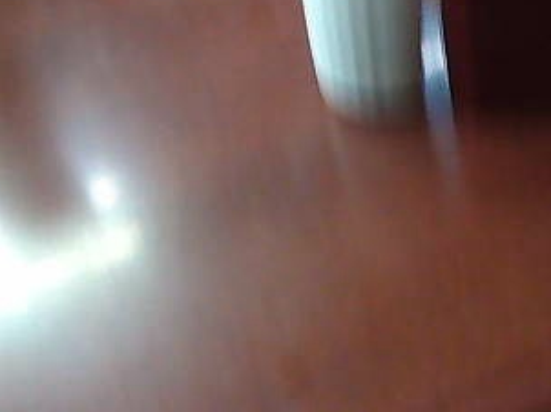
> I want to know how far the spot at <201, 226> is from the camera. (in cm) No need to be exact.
31
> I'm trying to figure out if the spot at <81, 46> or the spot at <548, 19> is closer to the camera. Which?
spot at <548, 19>
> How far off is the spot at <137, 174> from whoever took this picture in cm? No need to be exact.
34
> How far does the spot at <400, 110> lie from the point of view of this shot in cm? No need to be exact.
33
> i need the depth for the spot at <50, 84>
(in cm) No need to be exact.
41
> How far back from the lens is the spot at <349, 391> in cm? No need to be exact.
24
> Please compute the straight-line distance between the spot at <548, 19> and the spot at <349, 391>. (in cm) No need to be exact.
15
